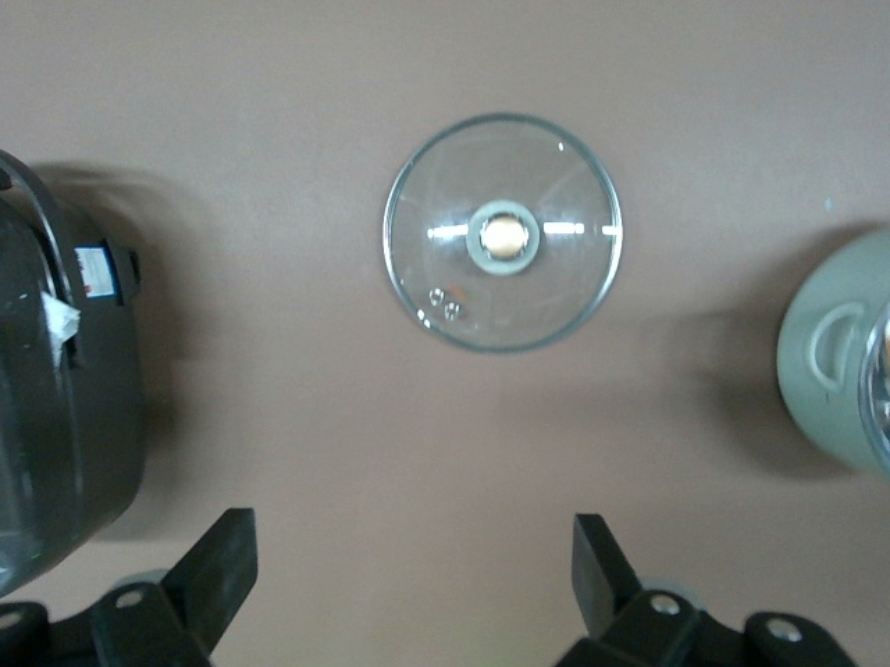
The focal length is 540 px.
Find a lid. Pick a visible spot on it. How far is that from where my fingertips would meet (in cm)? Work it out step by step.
Where the fingertips would meet: pixel (415, 543), depth ≈ 16.4 cm
Lid: pixel (502, 221), depth ≈ 51.9 cm
Ahead = object depth − fingertip depth = 51.9 − 16.4 = 35.5 cm
Right of the fingertips ≈ 6.2 cm
Down from the fingertips ≈ -17.6 cm
Distance = √(ahead² + right² + down²) = √(35.5² + 6.2² + (-17.6)²) = 40.1 cm
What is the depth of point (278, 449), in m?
0.595
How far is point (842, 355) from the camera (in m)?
0.441
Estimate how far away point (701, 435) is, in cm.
57.7
